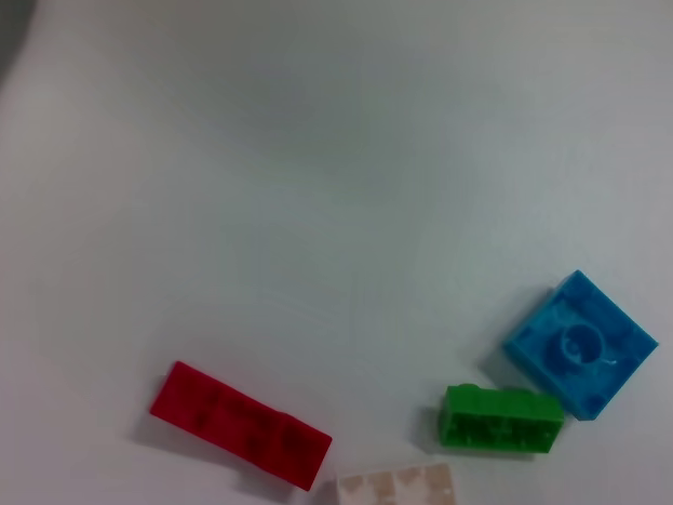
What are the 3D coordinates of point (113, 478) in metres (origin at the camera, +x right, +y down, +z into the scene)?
(-0.061, 0.062, 0.181)

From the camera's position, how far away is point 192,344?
193 millimetres

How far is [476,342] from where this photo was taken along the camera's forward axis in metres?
0.201

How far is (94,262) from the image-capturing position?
0.198 metres

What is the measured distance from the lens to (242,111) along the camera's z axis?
0.217 m

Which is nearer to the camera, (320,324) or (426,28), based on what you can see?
(320,324)

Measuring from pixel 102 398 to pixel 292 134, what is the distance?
0.328 feet

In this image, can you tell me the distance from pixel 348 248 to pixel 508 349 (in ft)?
0.188

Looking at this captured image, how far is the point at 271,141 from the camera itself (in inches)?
8.47

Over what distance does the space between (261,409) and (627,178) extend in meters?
0.142

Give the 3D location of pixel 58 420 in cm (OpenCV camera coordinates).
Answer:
(-7.7, 4.7, 18.4)

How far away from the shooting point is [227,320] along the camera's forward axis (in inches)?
7.72

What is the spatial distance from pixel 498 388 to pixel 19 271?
146mm

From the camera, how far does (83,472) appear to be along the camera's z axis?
0.592 ft

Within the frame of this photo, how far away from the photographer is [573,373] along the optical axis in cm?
19.2

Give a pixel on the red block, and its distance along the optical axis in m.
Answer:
[240, 426], 0.182 m
